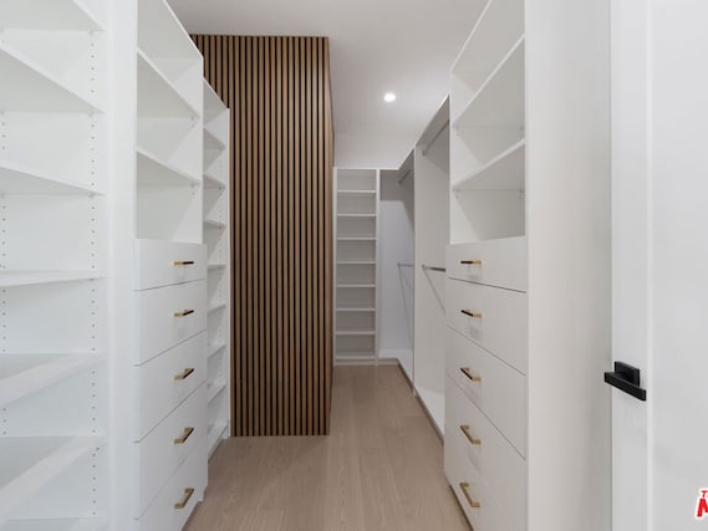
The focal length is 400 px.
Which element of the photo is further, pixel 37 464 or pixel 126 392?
pixel 126 392

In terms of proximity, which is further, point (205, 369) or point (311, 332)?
point (311, 332)

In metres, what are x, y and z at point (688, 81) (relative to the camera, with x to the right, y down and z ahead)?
(0.57, -0.32, 0.68)

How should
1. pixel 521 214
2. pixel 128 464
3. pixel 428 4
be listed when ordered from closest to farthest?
pixel 128 464
pixel 521 214
pixel 428 4

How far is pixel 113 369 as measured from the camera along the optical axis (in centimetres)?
127

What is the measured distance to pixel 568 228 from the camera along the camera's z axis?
1.23 m

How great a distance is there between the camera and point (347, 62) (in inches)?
126

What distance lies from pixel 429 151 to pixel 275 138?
1.46m

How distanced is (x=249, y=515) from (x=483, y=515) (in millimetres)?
1038

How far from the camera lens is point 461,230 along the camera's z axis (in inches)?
78.2

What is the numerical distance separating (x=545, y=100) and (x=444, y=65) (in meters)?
2.32

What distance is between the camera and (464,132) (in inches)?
78.8

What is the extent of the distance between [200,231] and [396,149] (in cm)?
358

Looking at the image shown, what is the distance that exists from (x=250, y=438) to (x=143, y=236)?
149 centimetres

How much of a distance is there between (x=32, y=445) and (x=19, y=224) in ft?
2.16

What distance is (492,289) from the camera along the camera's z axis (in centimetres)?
149

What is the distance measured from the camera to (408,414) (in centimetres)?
312

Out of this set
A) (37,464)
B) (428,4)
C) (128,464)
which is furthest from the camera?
(428,4)

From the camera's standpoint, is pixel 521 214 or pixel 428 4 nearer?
pixel 521 214

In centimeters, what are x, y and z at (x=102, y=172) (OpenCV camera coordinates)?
(-79, -29, 127)

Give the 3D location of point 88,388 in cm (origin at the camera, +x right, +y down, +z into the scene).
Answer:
(-81, 38, 124)

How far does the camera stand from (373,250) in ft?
15.3

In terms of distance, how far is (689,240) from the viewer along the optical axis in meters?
0.68
